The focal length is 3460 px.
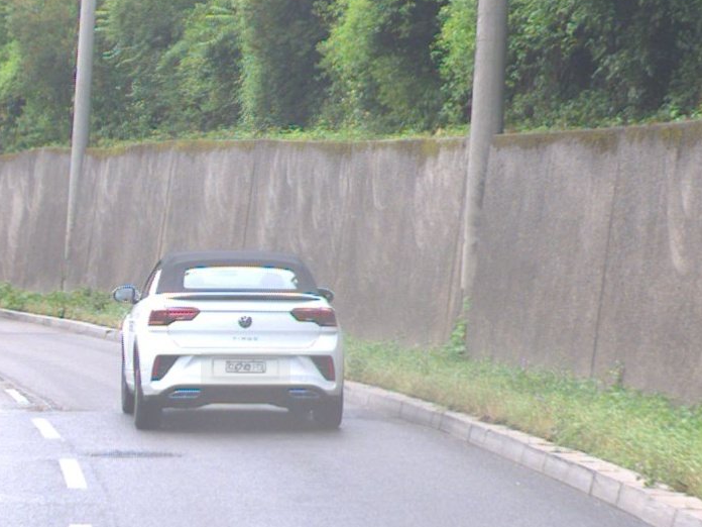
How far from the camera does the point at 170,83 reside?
7282 centimetres

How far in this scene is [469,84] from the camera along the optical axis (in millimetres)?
46506

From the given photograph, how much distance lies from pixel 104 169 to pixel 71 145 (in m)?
5.12

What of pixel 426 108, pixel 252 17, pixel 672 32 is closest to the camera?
pixel 672 32

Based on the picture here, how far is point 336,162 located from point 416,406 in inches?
663

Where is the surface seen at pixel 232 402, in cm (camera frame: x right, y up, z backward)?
(-98, -114, -2870)

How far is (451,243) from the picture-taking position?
40173 millimetres

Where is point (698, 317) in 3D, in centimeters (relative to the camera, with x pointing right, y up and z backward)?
(278, -42, -2753)

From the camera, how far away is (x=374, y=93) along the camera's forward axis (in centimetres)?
5513

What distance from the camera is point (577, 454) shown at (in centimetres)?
2391

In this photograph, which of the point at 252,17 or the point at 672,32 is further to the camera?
the point at 252,17

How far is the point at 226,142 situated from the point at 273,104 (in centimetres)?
654

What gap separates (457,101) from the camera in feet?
151

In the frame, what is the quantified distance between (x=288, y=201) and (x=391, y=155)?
759 cm

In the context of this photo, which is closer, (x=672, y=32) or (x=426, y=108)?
(x=672, y=32)

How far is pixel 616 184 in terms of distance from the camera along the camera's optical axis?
31923 mm

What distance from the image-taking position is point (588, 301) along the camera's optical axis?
3261cm

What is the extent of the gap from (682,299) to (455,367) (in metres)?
5.00

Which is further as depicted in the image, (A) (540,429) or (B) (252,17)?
(B) (252,17)

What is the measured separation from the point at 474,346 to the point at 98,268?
3423 centimetres

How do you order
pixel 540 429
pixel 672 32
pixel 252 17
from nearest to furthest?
pixel 540 429 → pixel 672 32 → pixel 252 17

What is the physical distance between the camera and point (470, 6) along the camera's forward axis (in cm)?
4581

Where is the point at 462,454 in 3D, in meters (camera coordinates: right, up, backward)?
(0.82, -1.41, -25.52)
